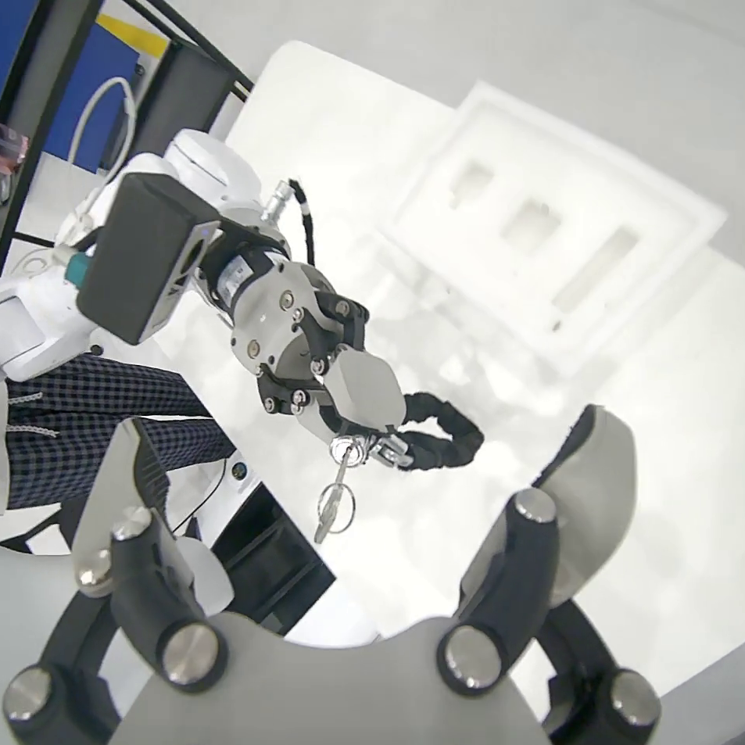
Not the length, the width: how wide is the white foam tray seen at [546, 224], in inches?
8.1 in.

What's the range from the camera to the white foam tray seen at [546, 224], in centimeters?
40.0 cm.

